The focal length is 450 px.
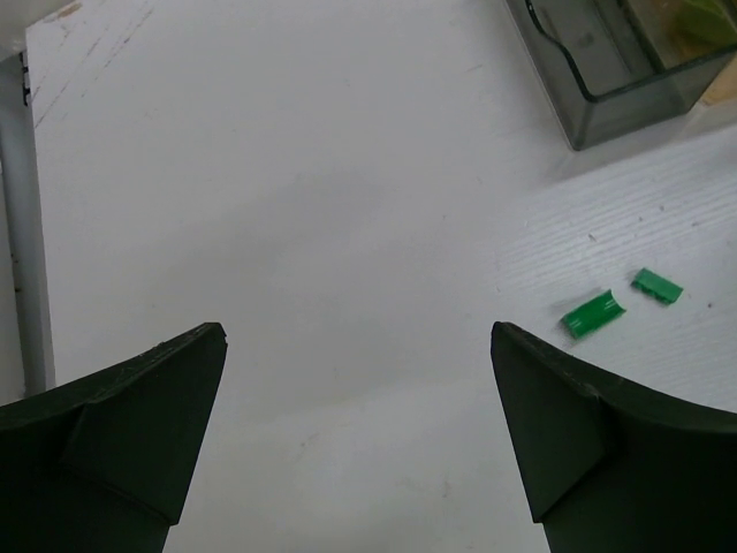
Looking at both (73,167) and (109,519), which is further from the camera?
(73,167)

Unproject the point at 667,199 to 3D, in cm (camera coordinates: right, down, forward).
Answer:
(17.8, -5.0, 26.9)

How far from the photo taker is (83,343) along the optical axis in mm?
365

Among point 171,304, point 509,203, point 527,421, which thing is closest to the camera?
point 527,421

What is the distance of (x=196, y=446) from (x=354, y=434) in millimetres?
173

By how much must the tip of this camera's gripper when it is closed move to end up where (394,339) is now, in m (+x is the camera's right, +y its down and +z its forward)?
(0.021, 0.021, 0.146)

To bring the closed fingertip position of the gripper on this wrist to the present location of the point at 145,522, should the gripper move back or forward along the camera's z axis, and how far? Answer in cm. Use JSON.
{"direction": "back", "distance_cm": 4.9}

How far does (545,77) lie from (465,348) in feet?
0.61

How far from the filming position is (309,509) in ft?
0.94

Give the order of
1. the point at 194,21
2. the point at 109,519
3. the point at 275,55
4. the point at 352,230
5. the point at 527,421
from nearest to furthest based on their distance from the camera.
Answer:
the point at 109,519 < the point at 527,421 < the point at 352,230 < the point at 275,55 < the point at 194,21

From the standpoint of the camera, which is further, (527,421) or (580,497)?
(527,421)

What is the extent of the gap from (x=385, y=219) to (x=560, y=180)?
0.385 ft

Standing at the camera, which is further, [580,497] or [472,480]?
[472,480]

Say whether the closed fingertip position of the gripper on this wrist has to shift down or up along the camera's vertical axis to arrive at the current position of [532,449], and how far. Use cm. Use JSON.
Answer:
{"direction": "down", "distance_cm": 2.6}

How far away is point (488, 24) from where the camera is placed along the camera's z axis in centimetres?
32.7

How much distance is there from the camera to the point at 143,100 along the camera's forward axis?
0.41 metres

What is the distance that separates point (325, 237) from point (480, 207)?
110mm

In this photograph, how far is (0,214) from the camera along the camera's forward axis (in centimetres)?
50.2

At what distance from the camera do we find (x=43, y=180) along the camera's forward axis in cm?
41.9

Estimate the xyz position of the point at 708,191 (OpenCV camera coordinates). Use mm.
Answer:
(200, -54, 264)

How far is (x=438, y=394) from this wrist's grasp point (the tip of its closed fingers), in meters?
0.15

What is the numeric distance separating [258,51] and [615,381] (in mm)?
390

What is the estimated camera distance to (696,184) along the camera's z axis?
267 mm

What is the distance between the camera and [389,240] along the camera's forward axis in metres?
0.31

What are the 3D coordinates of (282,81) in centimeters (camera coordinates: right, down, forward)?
(-7.3, -16.5, 36.6)

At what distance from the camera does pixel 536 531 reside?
0.25 m

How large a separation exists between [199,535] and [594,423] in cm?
30.7
